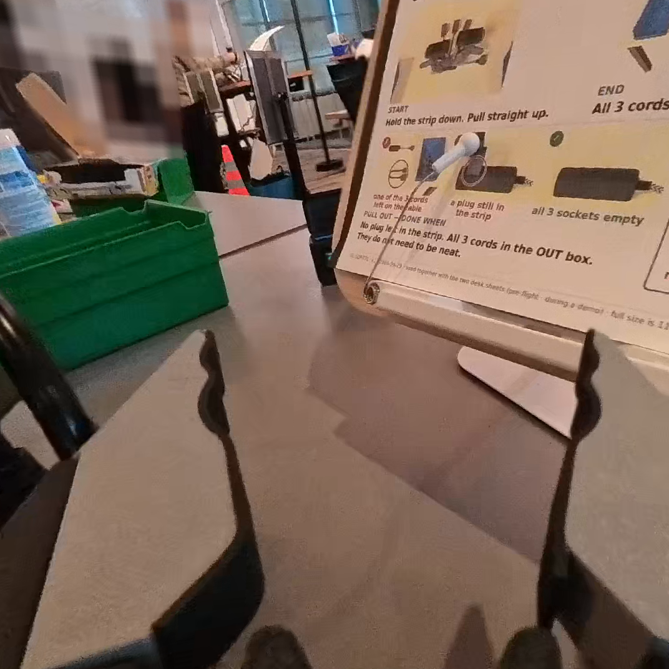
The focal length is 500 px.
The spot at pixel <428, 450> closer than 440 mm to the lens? yes
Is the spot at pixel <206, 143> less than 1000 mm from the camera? no
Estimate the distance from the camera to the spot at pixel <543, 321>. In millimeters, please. Close to 203 mm.
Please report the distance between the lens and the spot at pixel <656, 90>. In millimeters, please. Its depth is about 183 mm.
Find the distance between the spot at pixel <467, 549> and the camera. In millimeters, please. It's about 220 mm away.
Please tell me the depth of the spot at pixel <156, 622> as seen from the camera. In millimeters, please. Its depth is about 63 mm.
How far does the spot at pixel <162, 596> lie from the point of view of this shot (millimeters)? About 66 mm.
